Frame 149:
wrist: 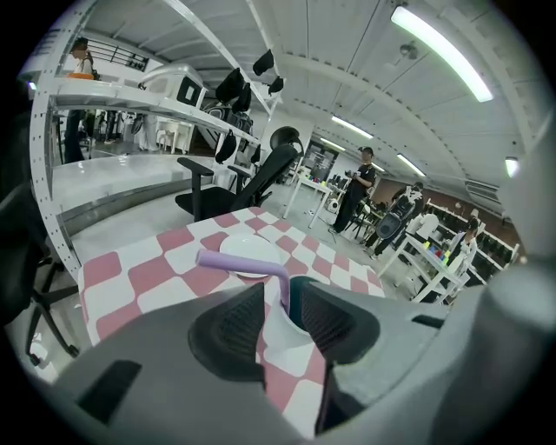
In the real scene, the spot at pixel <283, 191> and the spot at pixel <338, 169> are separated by 2.52 m, point to point.
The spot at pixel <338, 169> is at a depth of 4.57 m.
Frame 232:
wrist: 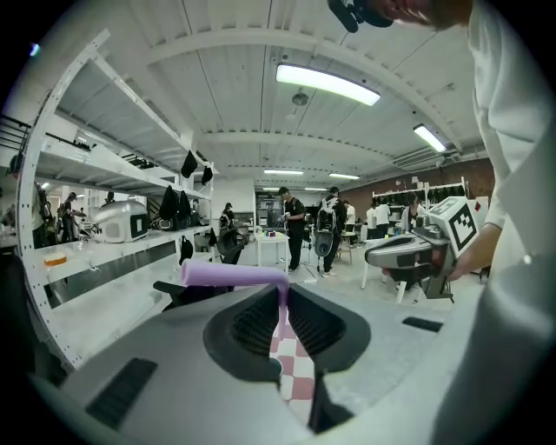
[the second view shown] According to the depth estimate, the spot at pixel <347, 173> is 4.66 m from the camera.
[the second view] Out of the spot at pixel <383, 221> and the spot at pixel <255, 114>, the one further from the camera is the spot at pixel <383, 221>.
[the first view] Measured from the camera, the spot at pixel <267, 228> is 0.48 m away.
